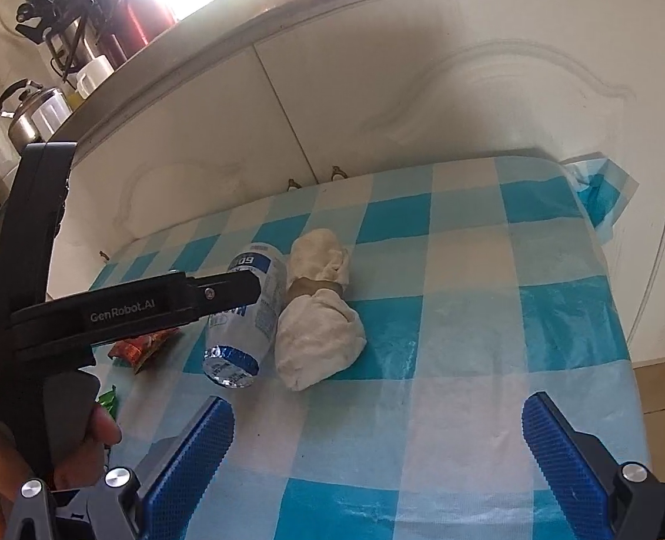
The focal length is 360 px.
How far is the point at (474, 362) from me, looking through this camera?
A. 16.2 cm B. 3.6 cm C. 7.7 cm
A. 16.2 cm
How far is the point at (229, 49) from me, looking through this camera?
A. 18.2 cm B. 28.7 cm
B. 28.7 cm
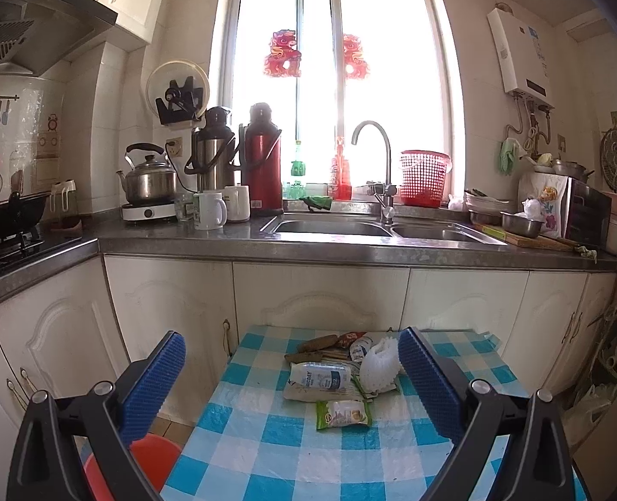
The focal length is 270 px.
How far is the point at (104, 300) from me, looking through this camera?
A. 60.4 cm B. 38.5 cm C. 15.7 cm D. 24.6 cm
A. 60.4 cm
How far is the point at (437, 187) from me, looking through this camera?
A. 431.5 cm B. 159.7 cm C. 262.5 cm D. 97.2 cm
D. 97.2 cm
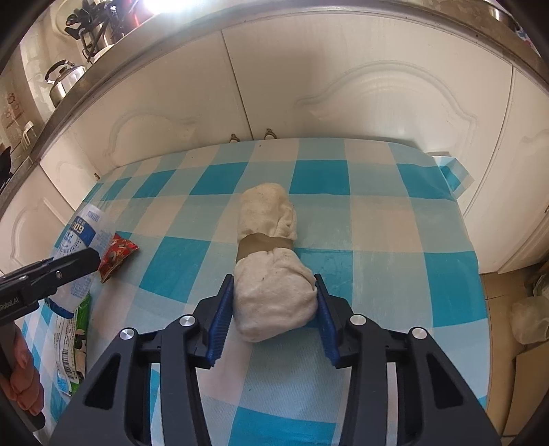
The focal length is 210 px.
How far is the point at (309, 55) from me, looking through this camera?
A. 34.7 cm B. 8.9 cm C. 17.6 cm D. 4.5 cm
C. 17.6 cm
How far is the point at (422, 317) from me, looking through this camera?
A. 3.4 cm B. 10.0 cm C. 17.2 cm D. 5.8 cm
B. 10.0 cm
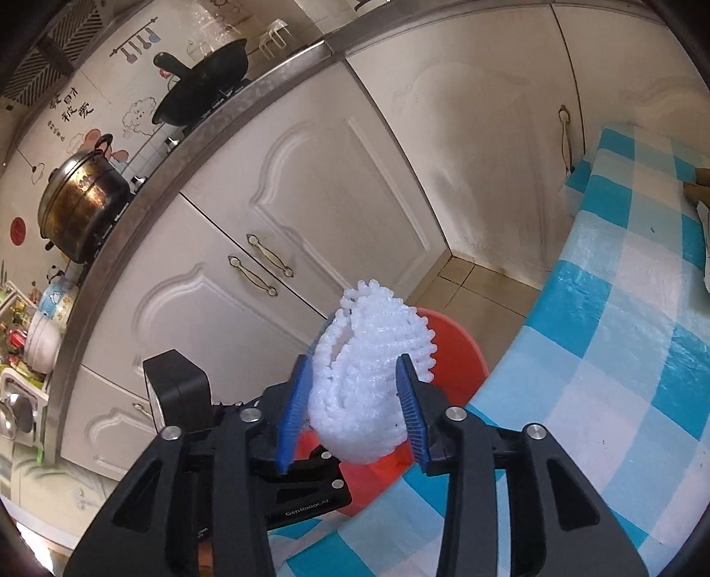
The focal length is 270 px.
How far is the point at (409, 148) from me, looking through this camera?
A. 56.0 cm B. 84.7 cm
A. 56.0 cm
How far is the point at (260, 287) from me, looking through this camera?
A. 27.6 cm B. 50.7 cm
B. 50.7 cm
